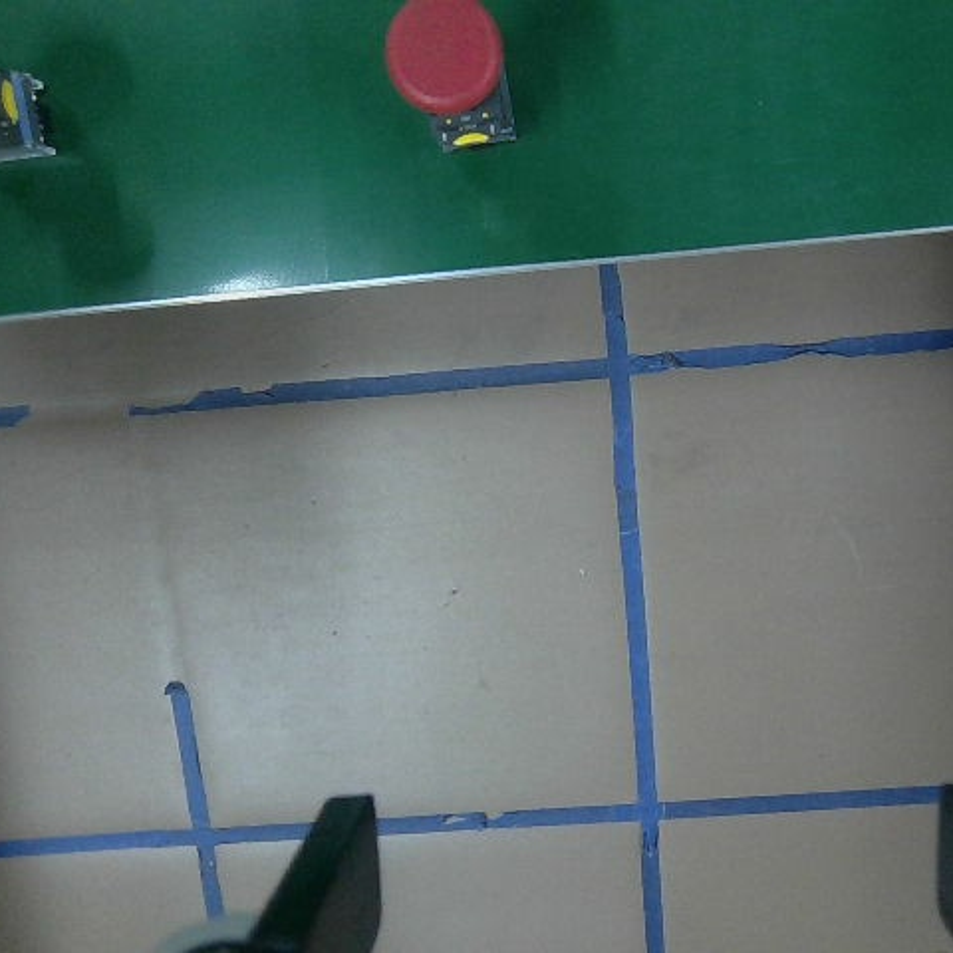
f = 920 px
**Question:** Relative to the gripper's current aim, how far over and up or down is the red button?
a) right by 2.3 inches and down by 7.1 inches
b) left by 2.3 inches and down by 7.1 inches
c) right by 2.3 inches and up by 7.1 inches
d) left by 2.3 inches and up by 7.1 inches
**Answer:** d

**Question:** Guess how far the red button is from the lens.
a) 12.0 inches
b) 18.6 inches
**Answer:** a

